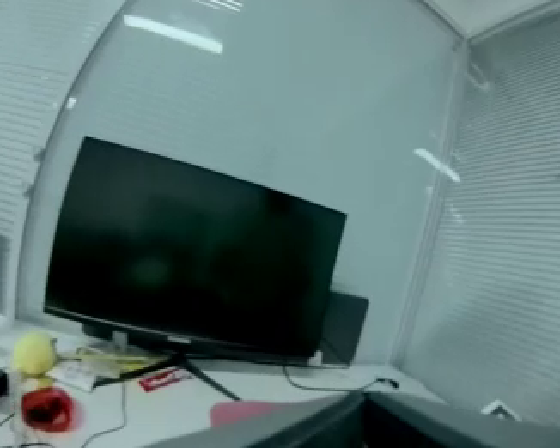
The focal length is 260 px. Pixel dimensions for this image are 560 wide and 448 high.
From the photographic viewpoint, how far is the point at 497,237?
655mm

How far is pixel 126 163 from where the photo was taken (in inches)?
21.64

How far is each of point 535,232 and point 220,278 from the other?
2.893 feet

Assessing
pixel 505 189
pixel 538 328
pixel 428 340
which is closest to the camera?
pixel 538 328

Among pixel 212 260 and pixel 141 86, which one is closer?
pixel 212 260

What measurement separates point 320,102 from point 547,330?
0.981 metres

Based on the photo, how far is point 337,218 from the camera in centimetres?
64.0

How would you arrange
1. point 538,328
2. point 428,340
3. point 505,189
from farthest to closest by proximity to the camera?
point 428,340, point 505,189, point 538,328

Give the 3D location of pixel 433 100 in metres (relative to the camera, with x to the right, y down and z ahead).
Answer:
(0.634, -0.573, 0.974)

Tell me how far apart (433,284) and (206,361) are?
32.75 inches

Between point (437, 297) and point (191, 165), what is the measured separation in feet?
2.934

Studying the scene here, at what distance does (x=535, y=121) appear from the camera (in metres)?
0.610

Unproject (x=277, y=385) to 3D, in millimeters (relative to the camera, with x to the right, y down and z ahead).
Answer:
(-24, 419, 608)

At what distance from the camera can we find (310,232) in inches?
24.50

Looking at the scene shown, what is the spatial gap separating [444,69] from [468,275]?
976 millimetres

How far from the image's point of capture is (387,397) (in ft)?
0.268

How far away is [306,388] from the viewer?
613 mm

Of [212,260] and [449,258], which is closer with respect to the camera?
[212,260]

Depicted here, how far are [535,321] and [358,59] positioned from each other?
106.2cm

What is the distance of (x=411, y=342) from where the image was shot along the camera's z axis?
0.854 metres

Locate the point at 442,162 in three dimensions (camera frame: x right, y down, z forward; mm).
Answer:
(672, -290, 965)

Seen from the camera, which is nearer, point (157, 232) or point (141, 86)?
point (157, 232)

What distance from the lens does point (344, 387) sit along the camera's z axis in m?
0.651
